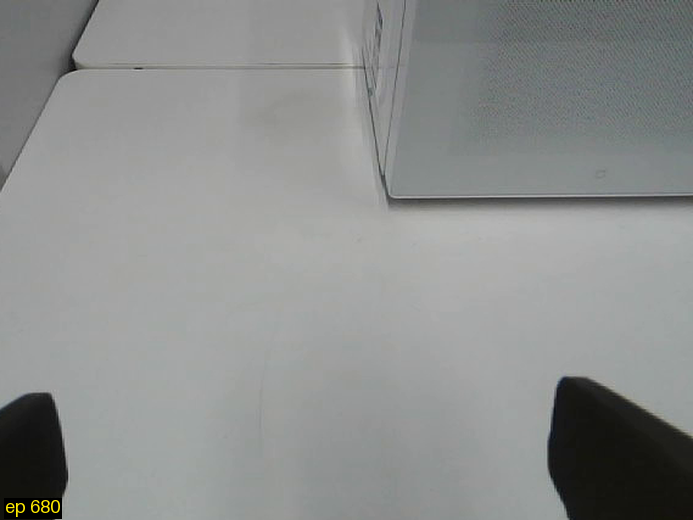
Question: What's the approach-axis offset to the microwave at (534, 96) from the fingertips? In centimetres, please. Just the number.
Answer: 36.9

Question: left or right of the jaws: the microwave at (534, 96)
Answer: right

